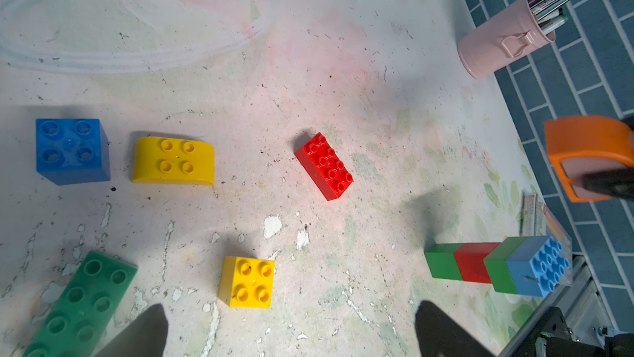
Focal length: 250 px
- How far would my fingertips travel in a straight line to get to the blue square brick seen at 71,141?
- about 16.6 centimetres
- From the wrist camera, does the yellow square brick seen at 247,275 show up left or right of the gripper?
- left
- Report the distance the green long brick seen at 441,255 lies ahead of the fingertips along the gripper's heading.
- about 16.7 centimetres
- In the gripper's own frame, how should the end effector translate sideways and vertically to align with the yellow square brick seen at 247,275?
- left by 3.2 centimetres, down by 6.4 centimetres
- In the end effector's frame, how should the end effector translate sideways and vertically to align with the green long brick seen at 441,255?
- right by 18.4 centimetres, down by 14.8 centimetres
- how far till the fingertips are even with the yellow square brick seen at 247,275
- about 6.8 centimetres
